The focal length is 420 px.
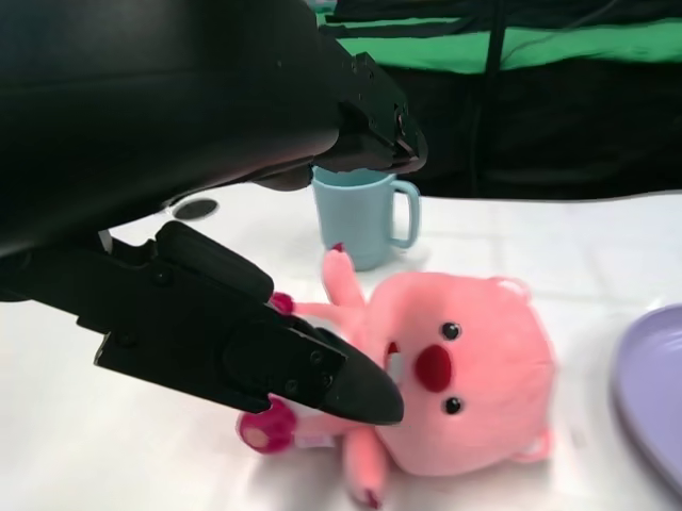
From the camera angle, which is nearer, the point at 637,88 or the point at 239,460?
the point at 239,460

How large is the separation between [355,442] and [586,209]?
40.8cm

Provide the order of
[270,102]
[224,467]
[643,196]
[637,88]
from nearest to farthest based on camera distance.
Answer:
[270,102] → [224,467] → [643,196] → [637,88]

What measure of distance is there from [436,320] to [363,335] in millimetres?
42

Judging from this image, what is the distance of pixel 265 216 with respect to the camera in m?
0.536

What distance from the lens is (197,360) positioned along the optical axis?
0.091 metres

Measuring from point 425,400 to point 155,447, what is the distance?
0.189 metres

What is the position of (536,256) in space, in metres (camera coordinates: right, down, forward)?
(0.193, 0.000, 0.428)

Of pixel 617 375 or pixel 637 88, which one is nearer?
pixel 617 375

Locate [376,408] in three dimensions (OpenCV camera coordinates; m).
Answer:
(0.008, 0.041, 0.112)

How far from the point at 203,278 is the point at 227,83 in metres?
0.043

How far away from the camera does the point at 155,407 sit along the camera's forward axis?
0.308 meters

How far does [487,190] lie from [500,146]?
0.087 m

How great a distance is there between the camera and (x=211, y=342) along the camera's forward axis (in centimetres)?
9.2

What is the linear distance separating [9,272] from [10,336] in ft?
1.328

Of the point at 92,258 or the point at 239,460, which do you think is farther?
the point at 239,460

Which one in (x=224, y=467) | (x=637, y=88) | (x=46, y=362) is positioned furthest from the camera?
(x=637, y=88)

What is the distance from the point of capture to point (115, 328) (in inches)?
3.22

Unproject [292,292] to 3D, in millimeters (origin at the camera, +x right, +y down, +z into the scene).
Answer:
(-52, 35, 408)

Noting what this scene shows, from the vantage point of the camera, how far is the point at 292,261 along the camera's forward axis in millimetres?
452

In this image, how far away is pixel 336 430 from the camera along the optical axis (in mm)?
238

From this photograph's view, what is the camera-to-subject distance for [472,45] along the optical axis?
0.743 metres

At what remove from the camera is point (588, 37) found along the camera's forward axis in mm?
754
